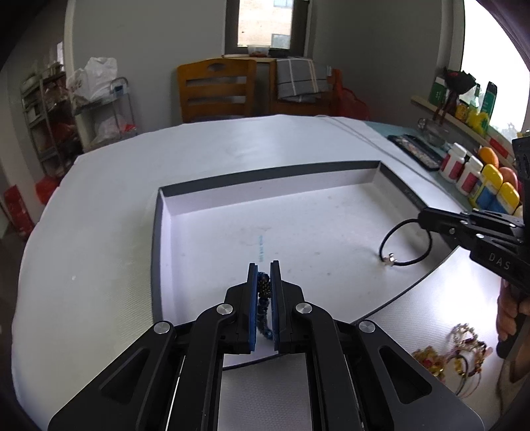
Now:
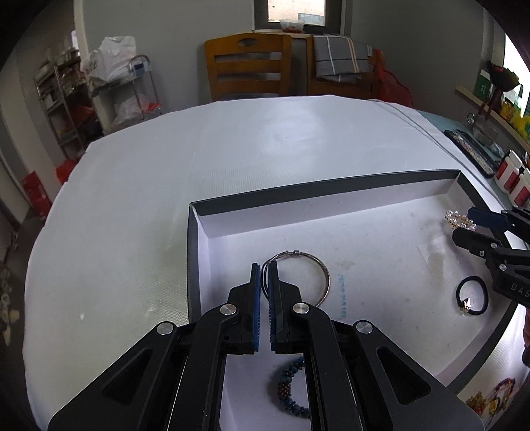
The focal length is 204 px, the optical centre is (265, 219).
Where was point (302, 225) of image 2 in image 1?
[235, 206]
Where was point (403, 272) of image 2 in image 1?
[315, 235]
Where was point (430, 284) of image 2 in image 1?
[343, 244]
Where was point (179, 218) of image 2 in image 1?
[150, 207]
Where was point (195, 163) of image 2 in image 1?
[164, 171]
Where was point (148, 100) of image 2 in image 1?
[125, 122]
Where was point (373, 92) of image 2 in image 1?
[332, 109]
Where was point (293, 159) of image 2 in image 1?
[236, 165]
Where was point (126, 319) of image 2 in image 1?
[108, 274]
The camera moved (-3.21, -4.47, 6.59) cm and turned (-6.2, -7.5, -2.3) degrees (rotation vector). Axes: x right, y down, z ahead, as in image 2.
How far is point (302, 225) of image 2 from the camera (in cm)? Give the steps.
Same point in image 1: (235, 206)
Lens distortion: small
Without the rotation = (235, 206) rotated by (6.2, 7.5, 2.3) degrees = (263, 183)
Shift in y = 183 − 225 = -42 px
Pixels from centre = 183 − 219 = -36 px
Depth = (focal length × move down − pixels from centre × move ahead) ÷ shift = (204 × (-4.47) − (-36) × 6.59) ÷ (-42) = (-911.88 − (-237.24)) ÷ (-42) = -674.64 ÷ (-42) = 16.1 cm
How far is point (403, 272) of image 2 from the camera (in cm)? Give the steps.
Same point in image 1: (315, 235)
Lens distortion: too large to triangulate
Depth by eye ≈ 13.0 cm
